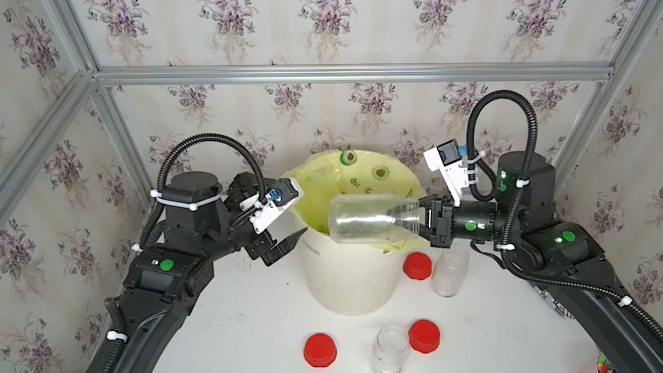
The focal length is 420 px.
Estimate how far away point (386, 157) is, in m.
0.885
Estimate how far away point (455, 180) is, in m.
0.598
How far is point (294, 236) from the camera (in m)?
0.649
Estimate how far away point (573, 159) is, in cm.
116.0
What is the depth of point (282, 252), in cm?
63.9
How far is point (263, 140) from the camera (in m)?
1.140
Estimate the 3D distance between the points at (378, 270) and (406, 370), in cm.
23.3
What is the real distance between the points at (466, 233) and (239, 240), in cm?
32.3
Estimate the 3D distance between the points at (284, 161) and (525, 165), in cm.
75.5
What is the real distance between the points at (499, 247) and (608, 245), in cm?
69.7
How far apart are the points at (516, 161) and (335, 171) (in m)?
0.450
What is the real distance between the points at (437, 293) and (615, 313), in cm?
56.9
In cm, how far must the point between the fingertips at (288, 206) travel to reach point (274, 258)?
10.1
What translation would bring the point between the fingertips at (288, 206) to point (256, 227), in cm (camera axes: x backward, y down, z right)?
9.1, 3.8, -3.6
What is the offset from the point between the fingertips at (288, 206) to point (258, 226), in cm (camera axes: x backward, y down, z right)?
9.3, 3.6, -3.4
